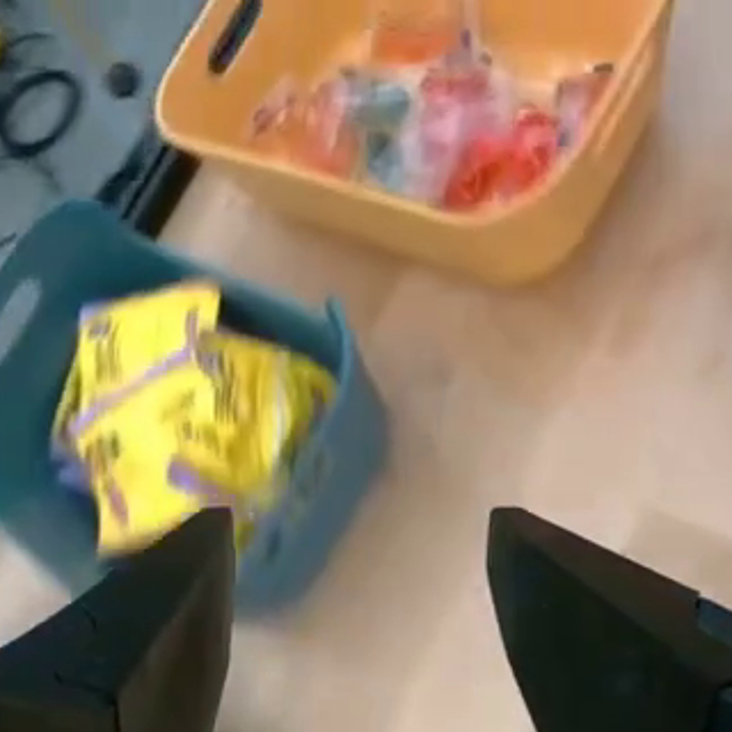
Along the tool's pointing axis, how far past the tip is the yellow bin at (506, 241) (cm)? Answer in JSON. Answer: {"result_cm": 18.5}
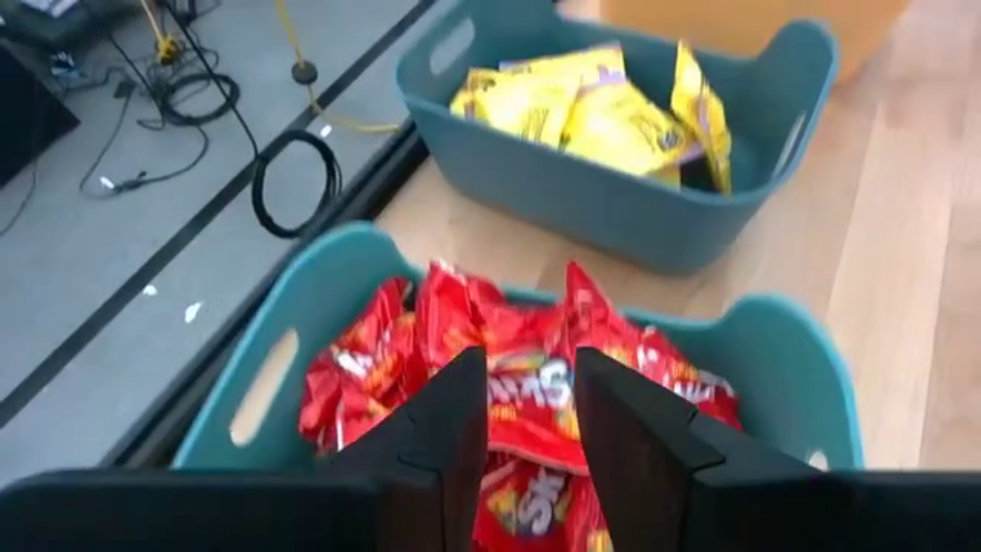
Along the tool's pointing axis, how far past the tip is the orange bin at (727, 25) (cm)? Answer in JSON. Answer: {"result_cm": 26.1}
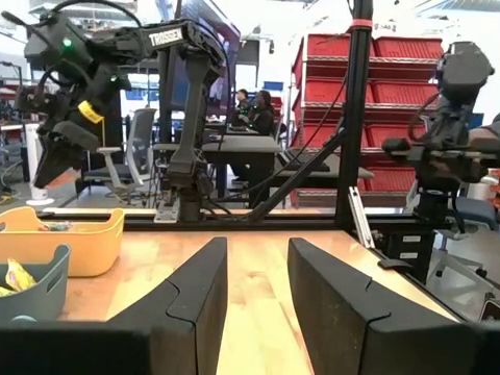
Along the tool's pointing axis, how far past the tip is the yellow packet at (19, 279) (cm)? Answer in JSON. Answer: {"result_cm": 25.1}
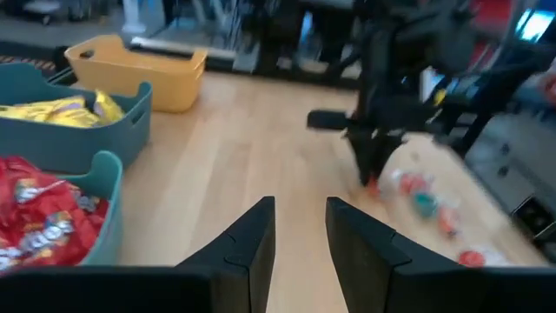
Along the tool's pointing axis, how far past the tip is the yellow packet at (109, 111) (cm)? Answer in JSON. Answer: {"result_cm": 26.2}
